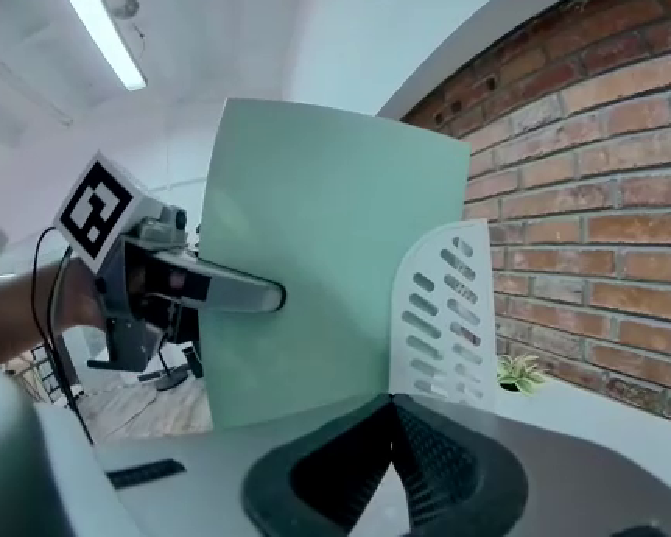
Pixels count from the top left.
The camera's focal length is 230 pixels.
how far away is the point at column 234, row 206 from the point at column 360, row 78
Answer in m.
Roughly 0.78 metres in a straight line.
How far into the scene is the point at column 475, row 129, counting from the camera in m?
It's 0.45 metres away.
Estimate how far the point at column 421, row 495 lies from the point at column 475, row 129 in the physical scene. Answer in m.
roughly 0.65 metres
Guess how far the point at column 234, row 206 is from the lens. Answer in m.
Somewhere near 0.19 metres.
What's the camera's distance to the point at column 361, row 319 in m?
0.20 metres from the camera.
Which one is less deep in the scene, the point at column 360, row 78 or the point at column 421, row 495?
the point at column 421, row 495
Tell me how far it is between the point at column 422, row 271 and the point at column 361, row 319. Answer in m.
Close to 0.07 metres.
